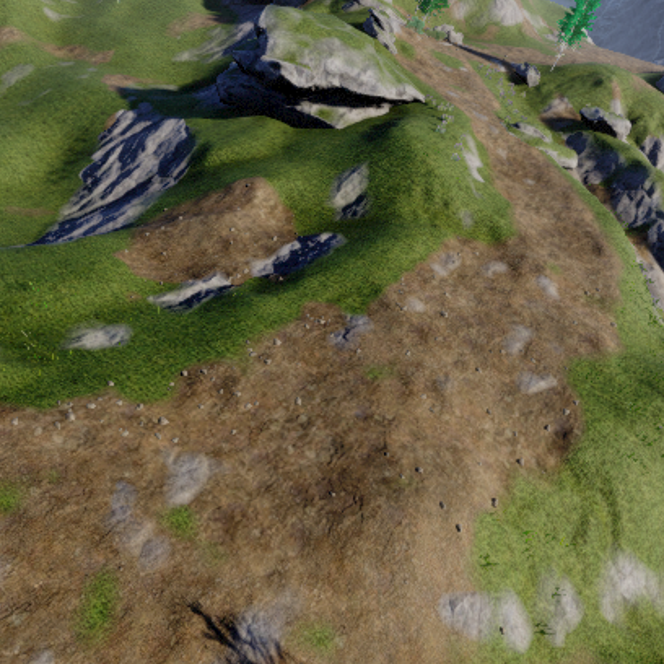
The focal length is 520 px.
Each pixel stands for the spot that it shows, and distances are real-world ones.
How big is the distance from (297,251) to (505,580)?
58.1 ft

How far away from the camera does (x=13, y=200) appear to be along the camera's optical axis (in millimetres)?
35190

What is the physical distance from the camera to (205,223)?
95.7ft

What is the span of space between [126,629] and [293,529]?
18.2ft

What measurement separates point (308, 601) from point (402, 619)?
2.88m

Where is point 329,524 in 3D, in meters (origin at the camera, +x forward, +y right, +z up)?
(16.92, -0.19, -5.98)

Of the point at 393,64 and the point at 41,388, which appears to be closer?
the point at 41,388

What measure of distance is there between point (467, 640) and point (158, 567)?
9.47 m

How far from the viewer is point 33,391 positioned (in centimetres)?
1738

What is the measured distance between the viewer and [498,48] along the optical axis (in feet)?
206

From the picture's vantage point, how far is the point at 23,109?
42541mm

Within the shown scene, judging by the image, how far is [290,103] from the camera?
38.6m

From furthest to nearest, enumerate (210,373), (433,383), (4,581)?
1. (433,383)
2. (210,373)
3. (4,581)

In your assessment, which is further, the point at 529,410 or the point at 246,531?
the point at 529,410

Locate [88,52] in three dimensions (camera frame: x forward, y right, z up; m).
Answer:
(52.00, -26.64, 30.63)

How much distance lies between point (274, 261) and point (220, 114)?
18.8 metres

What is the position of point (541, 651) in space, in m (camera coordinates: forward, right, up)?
(18.73, 6.56, -10.24)

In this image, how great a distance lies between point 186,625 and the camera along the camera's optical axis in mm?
13521

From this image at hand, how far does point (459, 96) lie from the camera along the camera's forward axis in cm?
4444

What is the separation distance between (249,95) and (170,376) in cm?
2876

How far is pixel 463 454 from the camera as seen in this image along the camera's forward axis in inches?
782

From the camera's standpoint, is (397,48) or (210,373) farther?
(397,48)

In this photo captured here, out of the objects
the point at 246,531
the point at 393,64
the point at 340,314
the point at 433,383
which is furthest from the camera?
the point at 393,64
